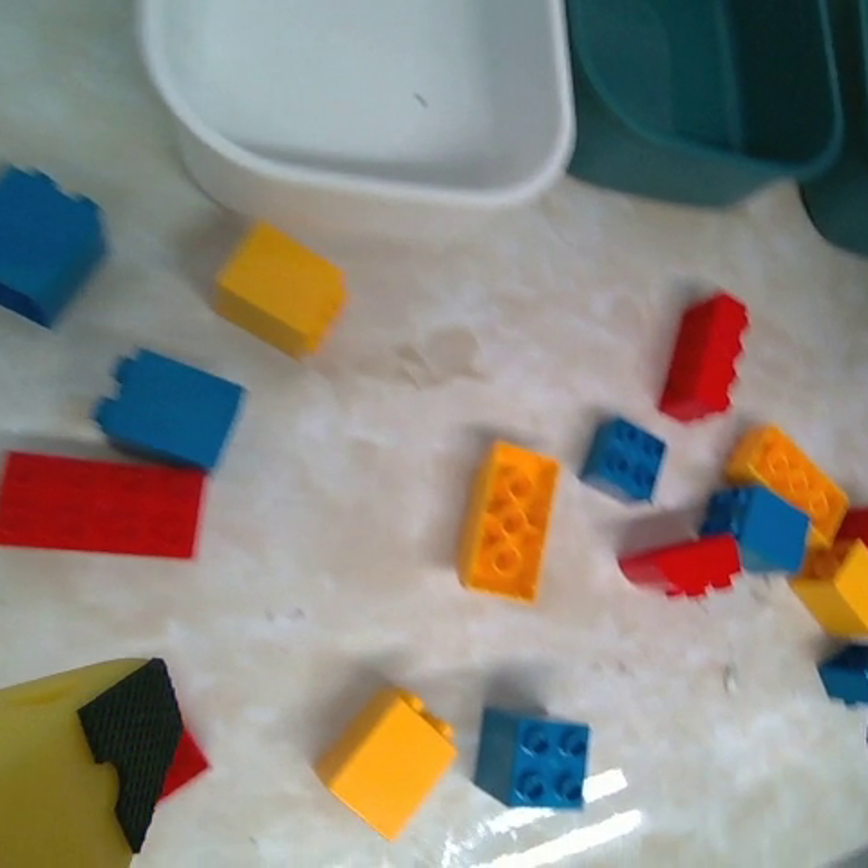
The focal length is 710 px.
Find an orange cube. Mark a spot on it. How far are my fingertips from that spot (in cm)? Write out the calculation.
Where the fingertips would meet: at (524, 699), depth ~ 9.4 cm
Orange cube: at (387, 760), depth ~ 25.3 cm
Forward = object depth - fingertip depth = 25.3 - 9.4 = 15.9 cm
Right of the fingertips ~ -4.7 cm
Down from the fingertips ~ 8.0 cm
Straight-line distance = sqrt(forward**2 + right**2 + down**2) = sqrt(15.9**2 + (-4.7)**2 + 8.0**2) = 18.4 cm
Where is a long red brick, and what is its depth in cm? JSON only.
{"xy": [94, 507], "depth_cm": 24.1}
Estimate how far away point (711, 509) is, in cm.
36.8
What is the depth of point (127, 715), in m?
0.084
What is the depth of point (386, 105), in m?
0.338
